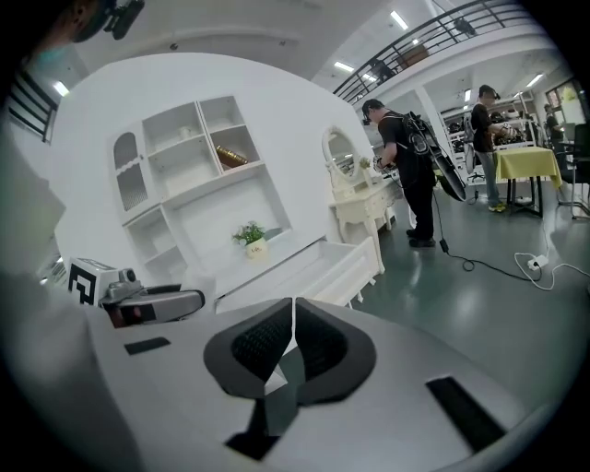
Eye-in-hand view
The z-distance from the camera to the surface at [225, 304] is 0.477 m.
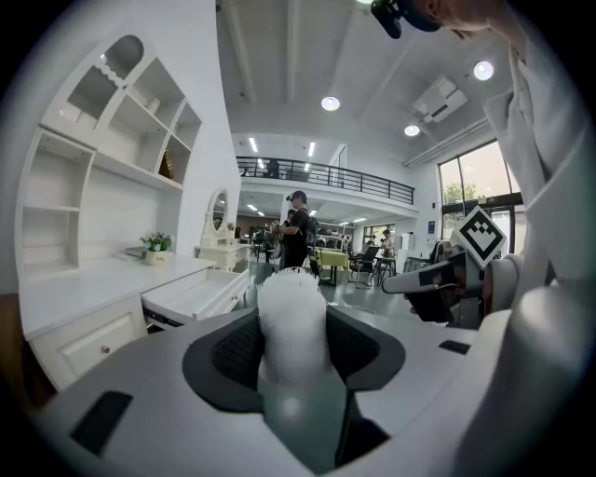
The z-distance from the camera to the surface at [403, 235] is 4.867 m.
